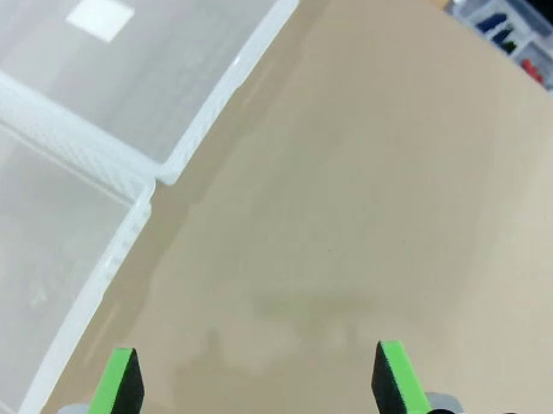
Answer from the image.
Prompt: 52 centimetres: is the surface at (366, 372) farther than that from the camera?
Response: No.

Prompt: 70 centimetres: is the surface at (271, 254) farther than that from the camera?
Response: No.

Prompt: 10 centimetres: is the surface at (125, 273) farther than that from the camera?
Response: Yes.

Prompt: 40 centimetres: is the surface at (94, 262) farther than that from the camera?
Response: No.

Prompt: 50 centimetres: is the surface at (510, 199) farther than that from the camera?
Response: No.

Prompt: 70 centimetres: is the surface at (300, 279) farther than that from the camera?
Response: No.

